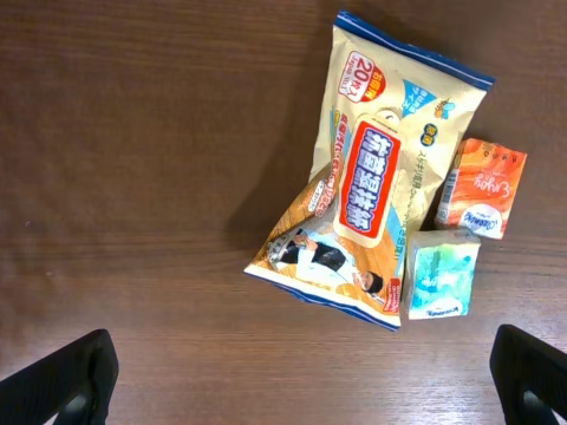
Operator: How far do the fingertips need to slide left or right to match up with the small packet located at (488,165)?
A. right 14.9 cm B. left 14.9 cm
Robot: A. right 14.9 cm
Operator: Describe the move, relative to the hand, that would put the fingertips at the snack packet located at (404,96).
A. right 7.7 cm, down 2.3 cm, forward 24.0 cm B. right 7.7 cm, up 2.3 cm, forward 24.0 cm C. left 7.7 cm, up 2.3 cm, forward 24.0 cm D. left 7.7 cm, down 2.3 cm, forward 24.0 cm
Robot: B. right 7.7 cm, up 2.3 cm, forward 24.0 cm
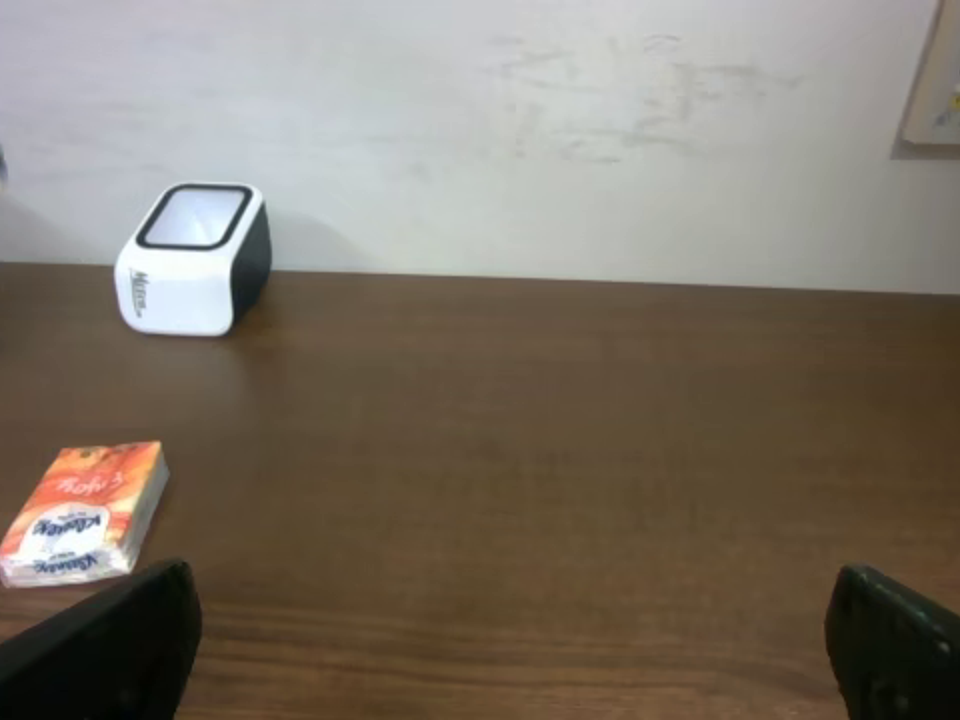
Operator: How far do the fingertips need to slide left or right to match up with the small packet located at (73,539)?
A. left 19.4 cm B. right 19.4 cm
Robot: A. left 19.4 cm
